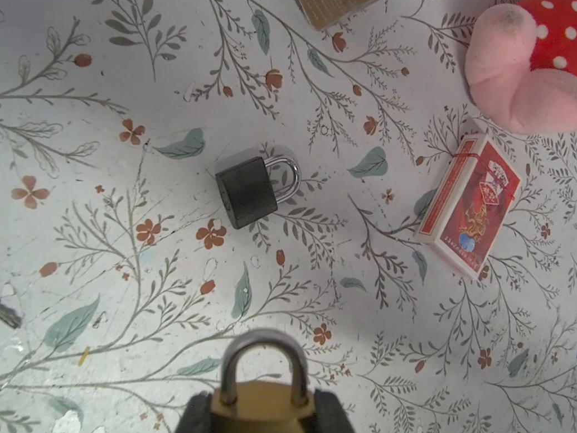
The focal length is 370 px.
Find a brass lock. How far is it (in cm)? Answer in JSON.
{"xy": [258, 410], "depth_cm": 8.3}
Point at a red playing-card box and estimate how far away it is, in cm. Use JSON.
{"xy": [481, 183], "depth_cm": 28.1}
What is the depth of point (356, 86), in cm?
25.1
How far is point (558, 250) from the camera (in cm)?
36.7
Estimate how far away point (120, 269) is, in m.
0.200
